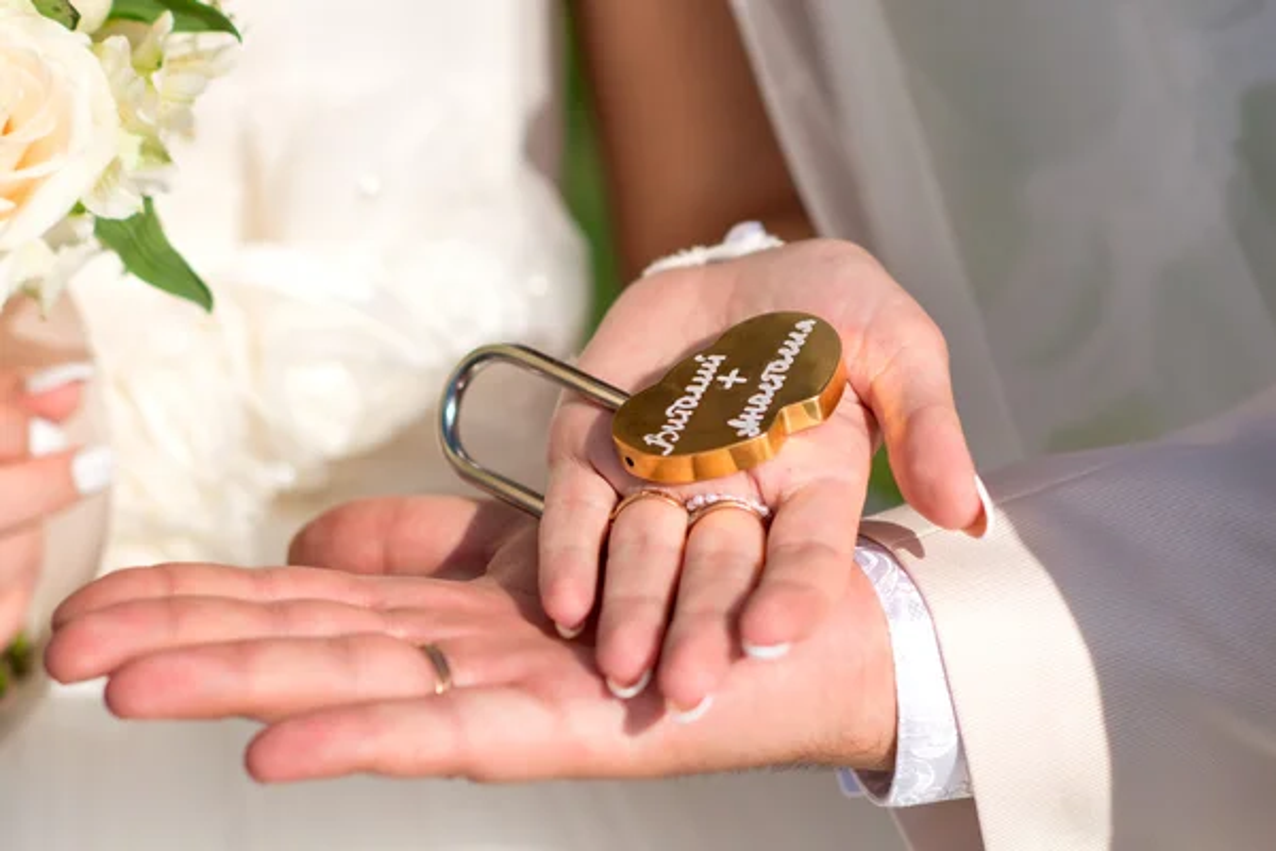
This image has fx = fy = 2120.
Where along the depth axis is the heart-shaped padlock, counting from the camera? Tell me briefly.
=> Depth: 20.9 inches.
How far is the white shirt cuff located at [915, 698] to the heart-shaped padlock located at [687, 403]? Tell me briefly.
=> Estimated: 3.7 inches.
